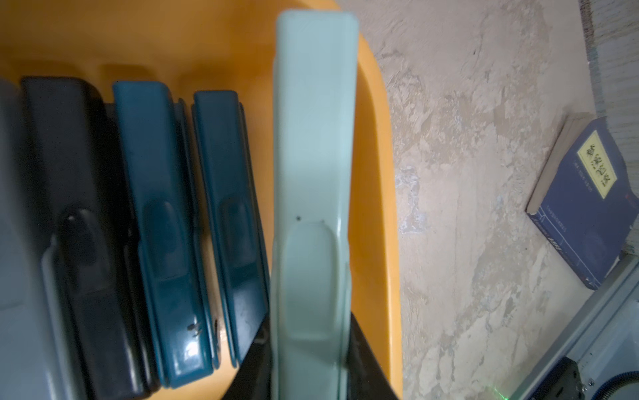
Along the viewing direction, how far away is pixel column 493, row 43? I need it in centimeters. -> approximately 20.7 cm
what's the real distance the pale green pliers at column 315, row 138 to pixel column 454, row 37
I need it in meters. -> approximately 0.206 m
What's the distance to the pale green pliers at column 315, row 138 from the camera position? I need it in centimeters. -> approximately 6.6 cm
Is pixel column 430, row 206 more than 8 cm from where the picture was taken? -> yes
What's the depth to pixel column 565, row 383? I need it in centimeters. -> approximately 28.0 cm
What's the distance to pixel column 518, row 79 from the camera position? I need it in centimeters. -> approximately 22.2 cm
